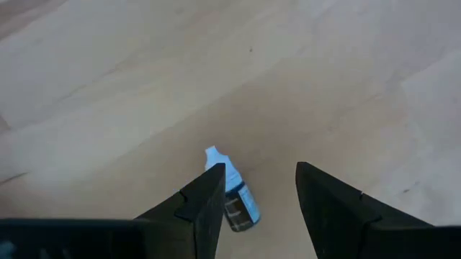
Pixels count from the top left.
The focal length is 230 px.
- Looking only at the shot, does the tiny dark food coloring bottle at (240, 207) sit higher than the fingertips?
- no
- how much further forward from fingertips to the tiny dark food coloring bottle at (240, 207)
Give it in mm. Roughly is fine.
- 9mm
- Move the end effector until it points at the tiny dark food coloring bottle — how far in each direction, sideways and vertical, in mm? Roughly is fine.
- 6mm left / 27mm down
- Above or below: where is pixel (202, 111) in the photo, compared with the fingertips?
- above
